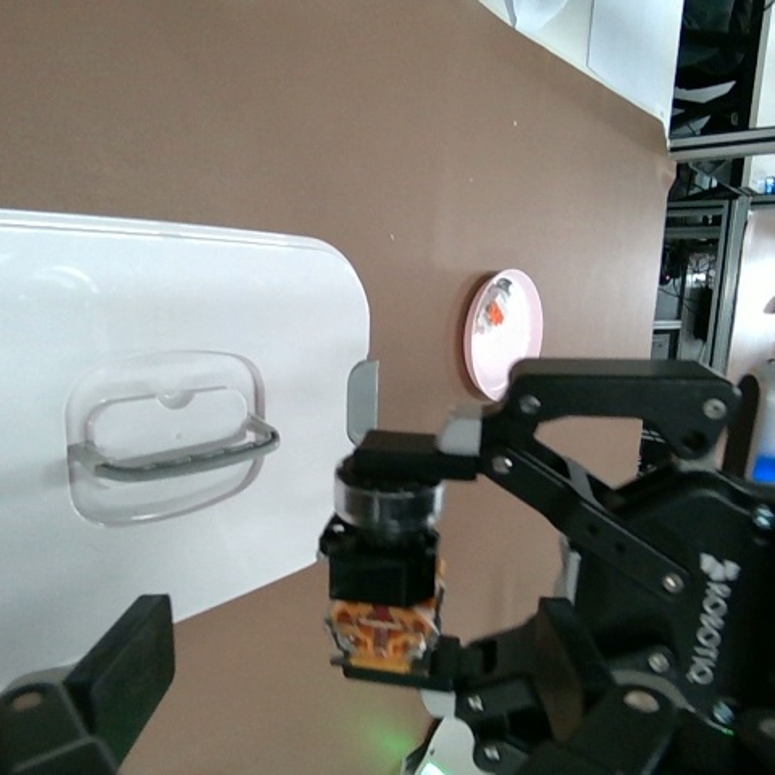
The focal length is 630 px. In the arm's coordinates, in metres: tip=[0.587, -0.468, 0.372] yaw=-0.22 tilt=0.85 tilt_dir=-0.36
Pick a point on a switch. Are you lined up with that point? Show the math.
Switch: pixel (388, 570)
Where the gripper would land if lowered vertically: (41, 470)
Gap right in the picture ~ 0.033 m
Gap up in the picture ~ -0.001 m
Picture right, in the arm's axes = (cos(yaw), sin(yaw)) = (cos(-0.22), sin(-0.22)) = (0.976, -0.218)
Picture up, in the arm's axes = (-sin(yaw), cos(yaw)) = (0.218, 0.976)
Move = gap right * picture right + gap up * picture up = 0.033 * (0.976, -0.218) + (-0.001) * (0.218, 0.976) = (0.032, -0.008) m
New position = tip + move = (0.587, -0.468) + (0.032, -0.008) = (0.619, -0.476) m
Distance to move = sqrt(0.032**2 + (-0.008)**2) = 0.033 m
Lined up (within 0.02 m)? 0.033 >= 0.02, so no
